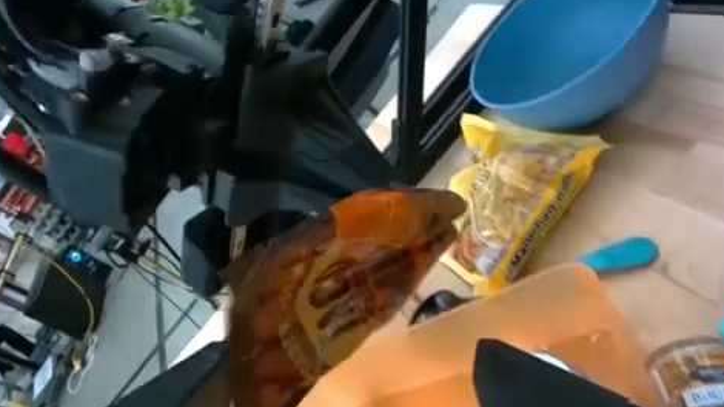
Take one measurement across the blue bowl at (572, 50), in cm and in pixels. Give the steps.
Physical size ~ 14.6 cm
Edge pixels: (475, 60), (658, 60)
Size in pixels = 658 - 475 = 183 px
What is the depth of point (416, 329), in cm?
37.0
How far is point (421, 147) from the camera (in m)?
0.55
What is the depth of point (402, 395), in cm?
42.1
